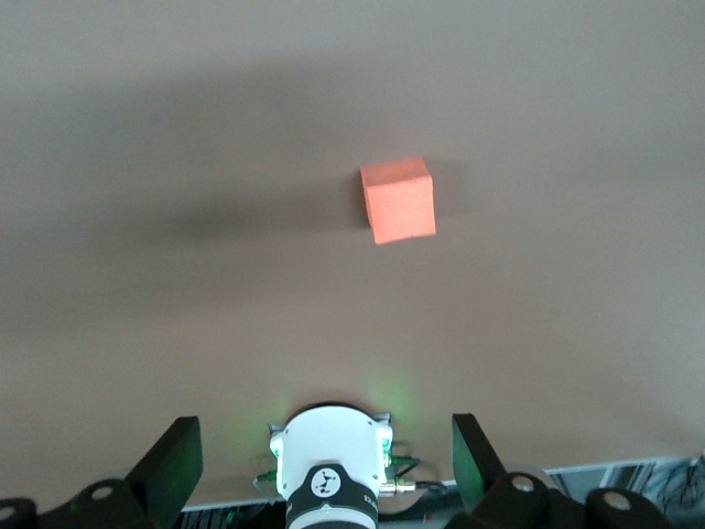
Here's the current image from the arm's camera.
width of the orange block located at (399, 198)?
6.5 cm

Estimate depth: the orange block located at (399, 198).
40.4 cm

